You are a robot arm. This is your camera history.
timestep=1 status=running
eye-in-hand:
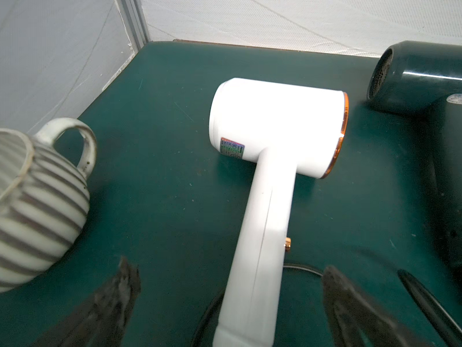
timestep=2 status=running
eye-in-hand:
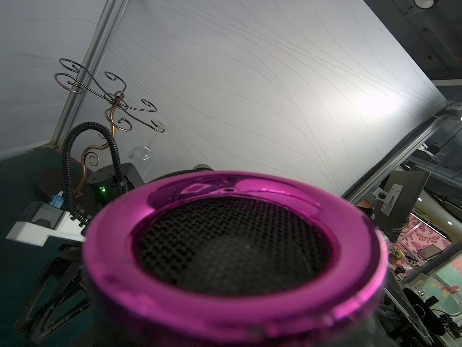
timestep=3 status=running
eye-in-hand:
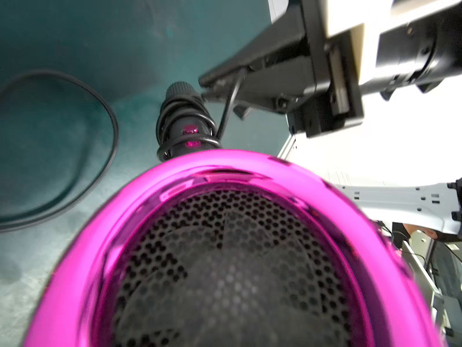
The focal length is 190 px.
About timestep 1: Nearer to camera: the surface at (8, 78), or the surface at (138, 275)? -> surface at (138, 275)
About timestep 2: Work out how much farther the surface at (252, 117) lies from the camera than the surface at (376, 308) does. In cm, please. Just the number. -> 60.1
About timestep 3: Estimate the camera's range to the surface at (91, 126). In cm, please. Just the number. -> 18.6
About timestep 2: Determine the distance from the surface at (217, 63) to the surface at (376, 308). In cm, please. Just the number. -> 67.6
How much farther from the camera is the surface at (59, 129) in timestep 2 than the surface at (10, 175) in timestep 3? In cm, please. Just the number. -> 52.6
